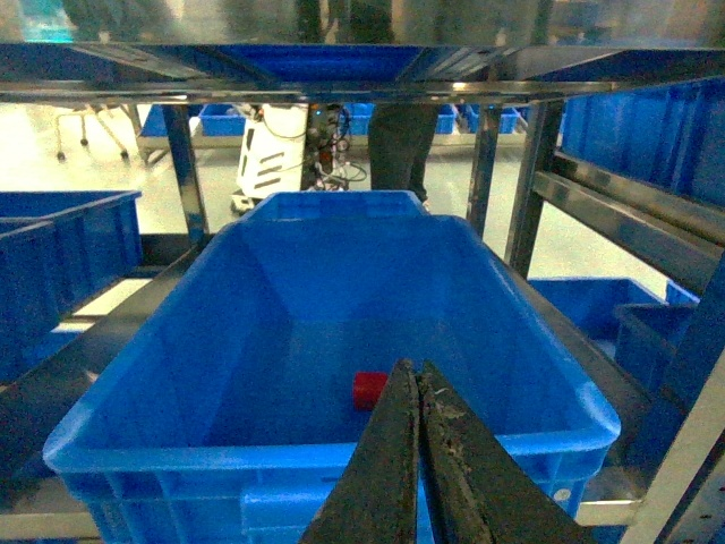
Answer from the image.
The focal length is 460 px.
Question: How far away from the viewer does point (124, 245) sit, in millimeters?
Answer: ~1015mm

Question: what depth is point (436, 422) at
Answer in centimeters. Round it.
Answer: ~8cm

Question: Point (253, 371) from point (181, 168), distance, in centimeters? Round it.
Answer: ~61cm

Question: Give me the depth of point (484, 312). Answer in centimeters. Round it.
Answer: ~49cm

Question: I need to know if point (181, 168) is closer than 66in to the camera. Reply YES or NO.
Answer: YES

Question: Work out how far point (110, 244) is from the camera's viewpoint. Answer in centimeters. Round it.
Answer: ~96cm

